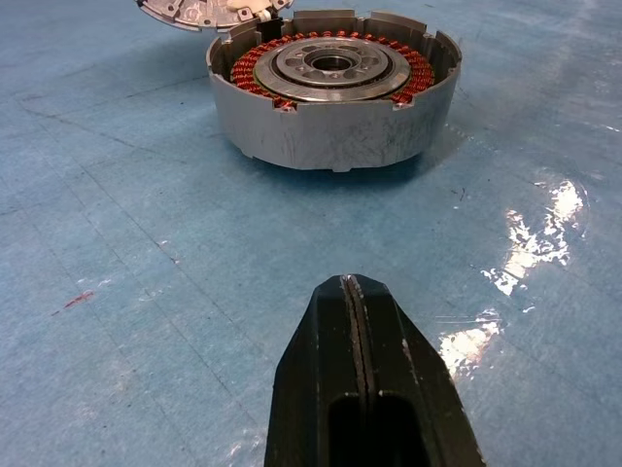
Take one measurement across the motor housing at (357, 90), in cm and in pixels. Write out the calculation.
Real size ≈ 8.5 cm
Endpoints: (213, 90), (454, 90)
Size in the image = 454 - 213 = 241 px
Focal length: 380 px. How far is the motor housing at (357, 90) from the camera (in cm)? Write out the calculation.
Distance from the camera = focal length · real size / size in the image = 380 · 8.5 / 241 = 13.4 cm
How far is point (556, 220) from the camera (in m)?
0.13
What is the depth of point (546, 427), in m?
0.09
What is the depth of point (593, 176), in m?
0.15
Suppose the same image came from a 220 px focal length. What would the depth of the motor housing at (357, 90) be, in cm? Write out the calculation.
Distance from the camera = focal length · real size / size in the image = 220 · 8.5 / 241 = 7.8 cm
